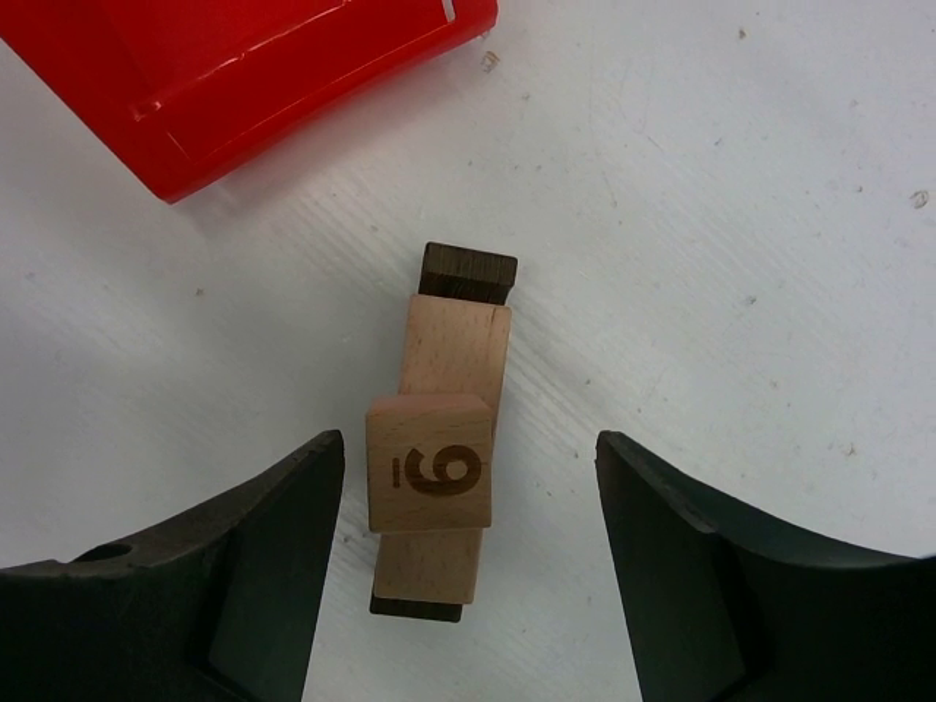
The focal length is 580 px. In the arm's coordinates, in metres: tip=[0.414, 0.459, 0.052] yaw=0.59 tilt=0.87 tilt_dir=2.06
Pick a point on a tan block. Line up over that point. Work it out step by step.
Tan block: pixel (427, 439)
Going straight down, the gripper lands at: (474, 429)
Offset right in the image ≈ -0.012 m
Offset up in the image ≈ 0.000 m
Image right, in the arm's axes = (cos(yaw), sin(yaw)) = (cos(0.59), sin(0.59)) = (0.831, 0.556)
Image up, in the arm's axes = (-sin(yaw), cos(yaw)) = (-0.556, 0.831)
Move = offset right × image right + offset up × image up = -0.012 × (0.831, 0.556) + 0.000 × (-0.556, 0.831) = (-0.010, -0.007) m
Goal = tip + move = (0.414, 0.459) + (-0.010, -0.007) = (0.404, 0.452) m
Length of the move = √((-0.010)² + (-0.007)²) = 0.012 m
Lined up to begin with (within 0.02 m)? 0.012 < 0.02, so yes
